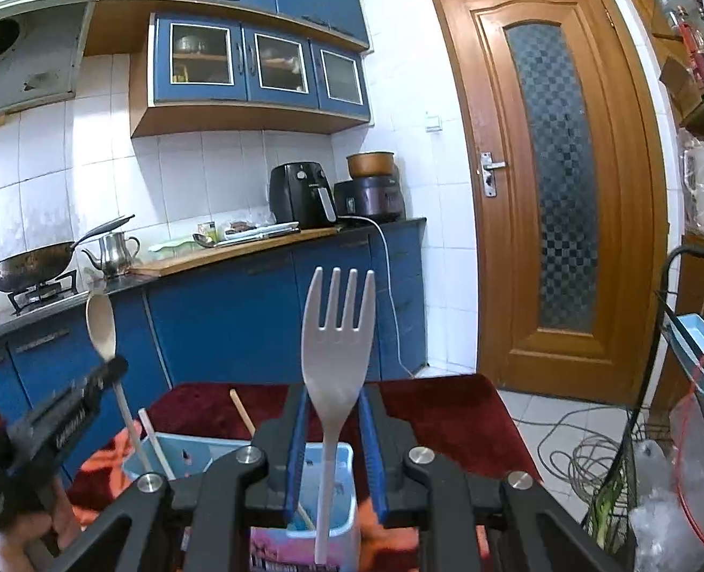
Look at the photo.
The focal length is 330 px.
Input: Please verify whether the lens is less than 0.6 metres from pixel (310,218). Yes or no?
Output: No
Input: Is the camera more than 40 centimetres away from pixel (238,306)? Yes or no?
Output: Yes
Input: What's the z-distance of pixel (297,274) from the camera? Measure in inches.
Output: Pixel (297,274) has a depth from the camera of 40 inches.
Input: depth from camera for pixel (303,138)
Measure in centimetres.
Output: Pixel (303,138) lies at roughly 161 centimetres from the camera.
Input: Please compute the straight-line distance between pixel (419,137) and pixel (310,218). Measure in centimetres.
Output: The distance from pixel (419,137) to pixel (310,218) is 68 centimetres.
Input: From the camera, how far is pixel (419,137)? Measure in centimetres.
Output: The camera sees pixel (419,137) at a depth of 143 centimetres.
